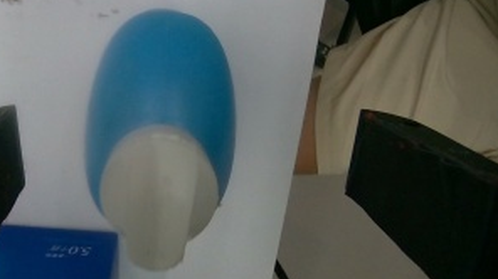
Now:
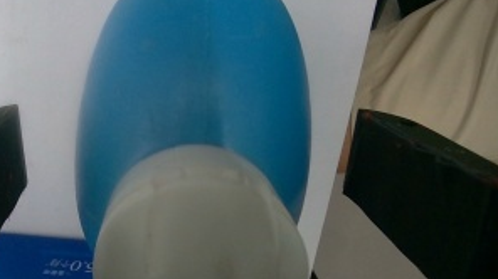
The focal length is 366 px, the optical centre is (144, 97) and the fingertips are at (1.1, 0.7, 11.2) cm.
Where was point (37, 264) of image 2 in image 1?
[41, 248]
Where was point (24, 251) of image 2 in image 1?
[28, 238]
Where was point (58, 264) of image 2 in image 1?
[58, 249]
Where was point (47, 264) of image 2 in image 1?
[49, 249]
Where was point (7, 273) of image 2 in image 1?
[14, 256]
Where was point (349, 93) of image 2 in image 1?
[300, 105]
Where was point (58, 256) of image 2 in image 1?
[57, 243]
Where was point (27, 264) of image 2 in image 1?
[31, 249]
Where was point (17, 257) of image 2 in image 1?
[22, 243]
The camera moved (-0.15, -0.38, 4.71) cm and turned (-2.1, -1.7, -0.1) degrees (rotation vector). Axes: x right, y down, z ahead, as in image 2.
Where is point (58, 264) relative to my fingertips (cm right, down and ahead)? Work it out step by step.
In image 1: (58, 249)
Lens distortion: small
With the camera's turn undone = (58, 249) rotated by (2.1, 1.7, 0.1) degrees = (70, 232)
Parallax in y = 232 - 264 = -32 px
Pixels from centre = 232 - 97 = 135 px
Depth = (focal length · move down - pixels from centre · move ahead) / parallax = (366 · (-0.38) - 135 · 4.71) / (-32) = (-139.08 - 635.85) / (-32) = -774.93 / (-32) = 24.2 cm
Right of the camera ≈ -5.8 cm
Down from the camera ≈ 11.2 cm
Offset = (right, down, depth) - fingertips = (-5.8, 11.2, 24.2) - (1.1, 0.7, 11.2) = (-6.9, 10.5, 13.0) cm
Would the fingertips close on that exact spot? no
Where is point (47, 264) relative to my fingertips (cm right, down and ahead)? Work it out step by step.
In image 1: (49, 249)
Lens distortion: small
With the camera's turn undone = (49, 249) rotated by (2.1, 1.7, 0.1) degrees = (62, 232)
Parallax in y = 232 - 264 = -32 px
Pixels from centre = 232 - 97 = 135 px
Depth = (focal length · move down - pixels from centre · move ahead) / parallax = (366 · (-0.38) - 135 · 4.71) / (-32) = (-139.08 - 635.85) / (-32) = -774.93 / (-32) = 24.2 cm
Right of the camera ≈ -6.5 cm
Down from the camera ≈ 11.2 cm
Offset = (right, down, depth) - fingertips = (-6.5, 11.2, 24.2) - (1.1, 0.7, 11.2) = (-7.6, 10.5, 13.0) cm
Would the fingertips close on that exact spot? no
